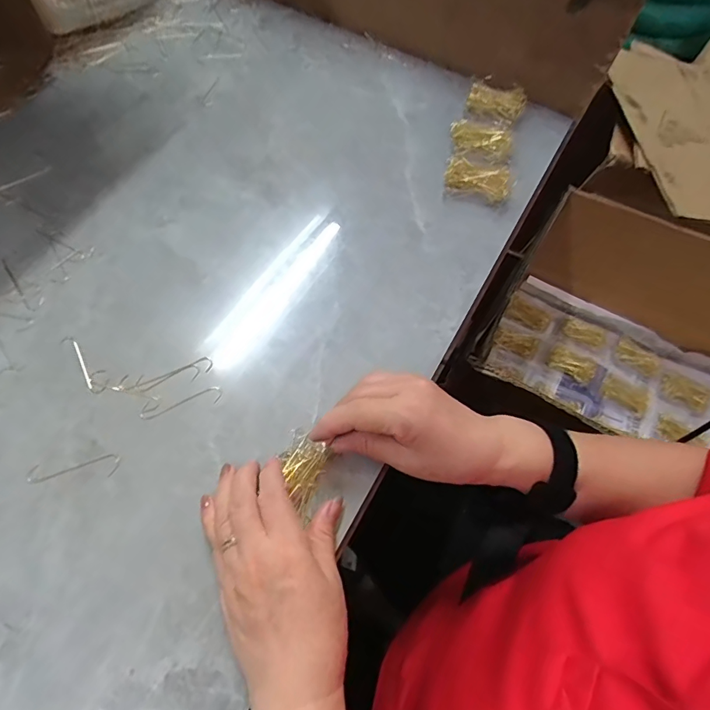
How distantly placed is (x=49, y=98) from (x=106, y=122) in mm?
82

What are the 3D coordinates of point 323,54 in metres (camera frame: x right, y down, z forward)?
(-0.044, -0.414, 0.630)

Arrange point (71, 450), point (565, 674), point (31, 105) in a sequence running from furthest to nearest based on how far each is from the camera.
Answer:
point (31, 105)
point (71, 450)
point (565, 674)

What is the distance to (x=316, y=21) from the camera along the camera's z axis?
672 mm

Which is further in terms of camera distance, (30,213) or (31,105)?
(31,105)

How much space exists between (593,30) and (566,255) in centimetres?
29.5

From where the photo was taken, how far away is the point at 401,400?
30.6 cm

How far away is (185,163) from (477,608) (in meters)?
0.516

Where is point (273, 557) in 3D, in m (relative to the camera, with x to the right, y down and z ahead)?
(-0.049, 0.121, 0.273)

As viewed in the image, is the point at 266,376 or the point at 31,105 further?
the point at 31,105

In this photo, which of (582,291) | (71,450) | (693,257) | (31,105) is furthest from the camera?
(582,291)

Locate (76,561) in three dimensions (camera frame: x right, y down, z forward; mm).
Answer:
(-189, 140, 310)

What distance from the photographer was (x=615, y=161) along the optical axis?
0.648 meters

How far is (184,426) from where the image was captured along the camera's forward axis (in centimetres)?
36.1

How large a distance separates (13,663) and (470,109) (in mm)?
679

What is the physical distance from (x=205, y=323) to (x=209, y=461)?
4.90 inches

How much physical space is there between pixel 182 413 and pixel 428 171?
14.22 inches

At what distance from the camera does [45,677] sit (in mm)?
280

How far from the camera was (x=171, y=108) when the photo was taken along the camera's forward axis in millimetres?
555

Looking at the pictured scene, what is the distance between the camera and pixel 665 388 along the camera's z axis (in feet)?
2.400

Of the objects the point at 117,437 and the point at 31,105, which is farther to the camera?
the point at 31,105

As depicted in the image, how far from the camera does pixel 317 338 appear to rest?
40.7 centimetres

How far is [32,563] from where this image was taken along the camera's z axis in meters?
0.309
